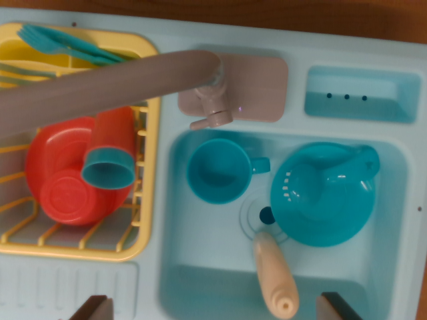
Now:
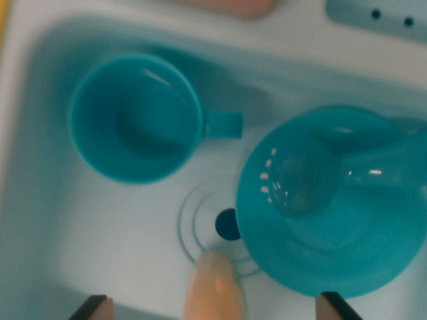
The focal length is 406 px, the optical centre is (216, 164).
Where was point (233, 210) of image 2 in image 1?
[269, 207]
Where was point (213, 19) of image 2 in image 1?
[255, 124]
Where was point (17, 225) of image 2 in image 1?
[167, 233]
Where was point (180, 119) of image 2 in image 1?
[233, 163]
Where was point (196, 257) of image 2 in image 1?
[252, 237]
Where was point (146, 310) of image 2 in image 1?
[229, 270]
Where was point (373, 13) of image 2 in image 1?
[328, 95]
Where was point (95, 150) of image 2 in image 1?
[197, 189]
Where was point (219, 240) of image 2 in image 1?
[263, 225]
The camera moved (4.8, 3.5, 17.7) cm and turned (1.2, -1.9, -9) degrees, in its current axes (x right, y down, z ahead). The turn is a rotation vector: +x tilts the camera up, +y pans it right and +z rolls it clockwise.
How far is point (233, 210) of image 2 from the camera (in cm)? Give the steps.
In image 1: (269, 207)
Lens distortion: small
Corrected for the turn = (269, 207) rotated by (-1.2, 1.9, 9) degrees = (275, 225)
Parallax in x = 275 - 233 = 42 px
Pixels from centre = 275 - 216 = 59 px
Depth = (focal length * move right - pixels from centre * move ahead) / parallax = (406 * 4.8 - 59 * 17.7) / 42 = (1948.8 - 1044.3) / 42 = 904.5 / 42 = 21.5 cm
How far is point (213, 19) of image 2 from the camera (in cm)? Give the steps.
In image 1: (255, 124)
Lens distortion: small
Corrected for the turn = (255, 124) rotated by (-1.2, 1.9, 9) degrees = (274, 140)
Parallax in y = 140 - 19 = 121 px
Pixels from centre = 140 - 164 = -24 px
Depth = (focal length * move down - pixels from centre * move ahead) / parallax = (406 * 3.5 - (-24) * 17.7) / 121 = (1421 - (-424.8)) / 121 = 1845.8 / 121 = 15.3 cm
